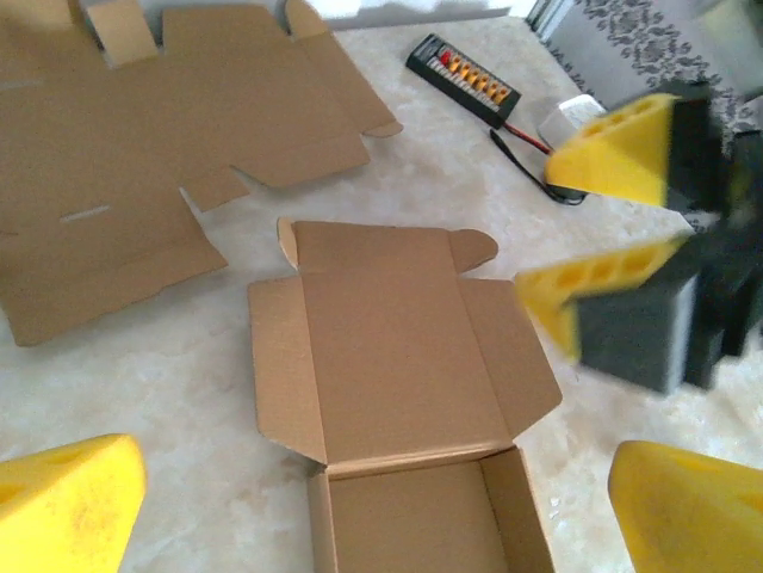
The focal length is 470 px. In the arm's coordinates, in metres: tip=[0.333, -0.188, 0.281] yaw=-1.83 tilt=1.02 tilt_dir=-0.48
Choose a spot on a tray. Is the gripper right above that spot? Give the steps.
Tray: at (417, 513)
Spot straight below the gripper: (243, 529)
Gap right in the picture ≈ 0.126 m
Gap up in the picture ≈ 0.014 m
Picture right, in the arm's axes = (cos(yaw), sin(yaw)) = (cos(-1.83), sin(-1.83)) = (-0.256, -0.967)
Picture up, in the arm's axes = (-sin(yaw), cos(yaw)) = (0.967, -0.256)
Move = gap right × picture right + gap up × picture up = 0.126 × (-0.256, -0.967) + 0.014 × (0.967, -0.256) = (-0.019, -0.125) m
New position = tip + move = (0.333, -0.188) + (-0.019, -0.125) = (0.314, -0.313) m
Length of the move = √((-0.019)² + (-0.125)²) = 0.126 m
Lined up (within 0.02 m)? 0.126 ≥ 0.02, so no
